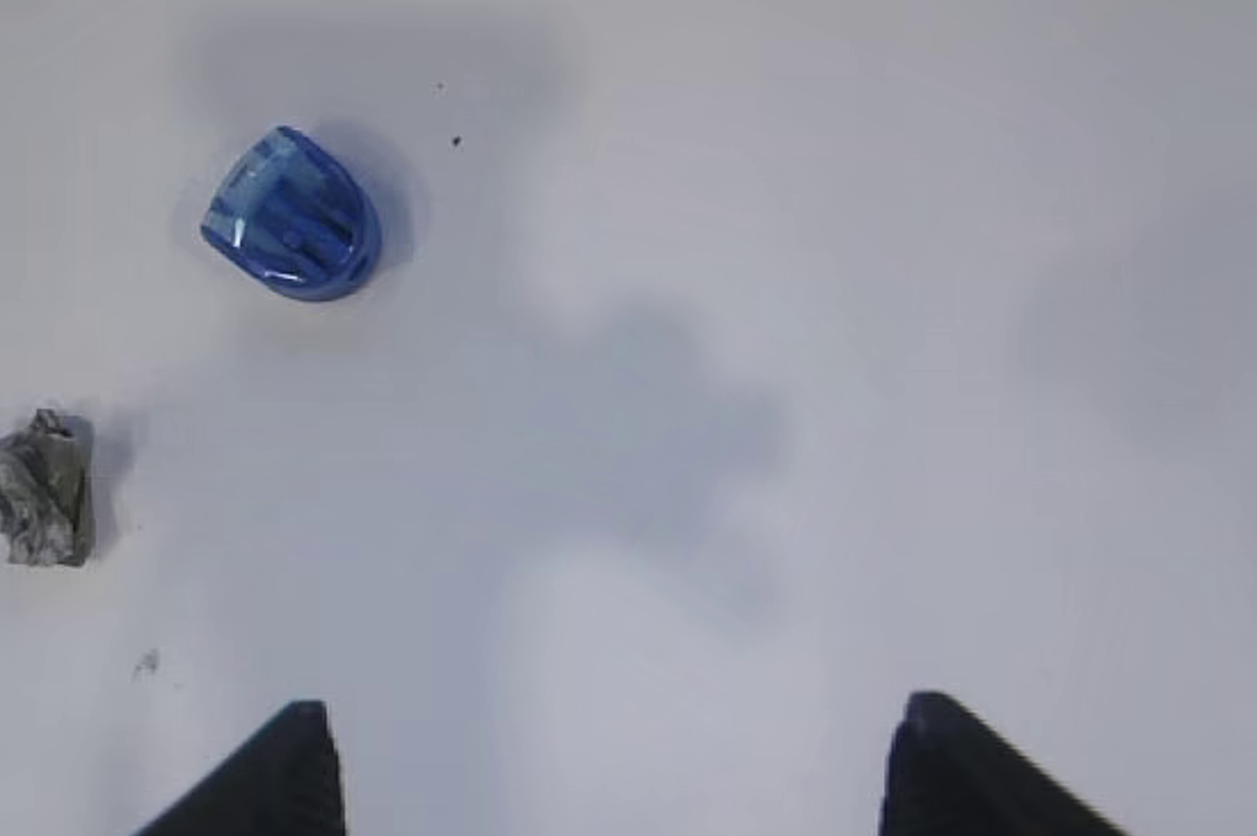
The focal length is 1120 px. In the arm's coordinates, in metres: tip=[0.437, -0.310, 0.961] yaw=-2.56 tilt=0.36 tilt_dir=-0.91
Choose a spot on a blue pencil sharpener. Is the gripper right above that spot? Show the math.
Blue pencil sharpener: pixel (295, 213)
Going straight down, the gripper lands at: (614, 547)
Offset right in the picture ≈ -0.080 m
Offset up in the picture ≈ 0.085 m
Picture right, in the arm's axes = (cos(yaw), sin(yaw)) = (cos(-2.56), sin(-2.56)) = (-0.836, -0.549)
Picture up, in the arm's axes = (-sin(yaw), cos(yaw)) = (0.549, -0.836)
Move = offset right × picture right + offset up × picture up = -0.080 × (-0.836, -0.549) + 0.085 × (0.549, -0.836) = (0.114, -0.027) m
New position = tip + move = (0.437, -0.310) + (0.114, -0.027) = (0.551, -0.337) m
Length of the move = √(0.114² + (-0.027)²) = 0.117 m
Lined up (within 0.02 m)? 0.117 ≥ 0.02, so no
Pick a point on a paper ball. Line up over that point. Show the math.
Paper ball: pixel (30, 487)
Going straight down, the gripper lands at: (614, 547)
Offset right in the picture ≈ -0.142 m
Offset up in the picture ≈ 0.017 m
Picture right, in the arm's axes = (cos(yaw), sin(yaw)) = (cos(-2.56), sin(-2.56)) = (-0.836, -0.549)
Picture up, in the arm's axes = (-sin(yaw), cos(yaw)) = (0.549, -0.836)
Move = offset right × picture right + offset up × picture up = -0.142 × (-0.836, -0.549) + 0.017 × (0.549, -0.836) = (0.128, 0.064) m
New position = tip + move = (0.437, -0.310) + (0.128, 0.064) = (0.565, -0.246) m
Length of the move = √(0.128² + 0.064²) = 0.143 m
Lined up to begin with (within 0.02 m)? 0.143 ≥ 0.02, so no
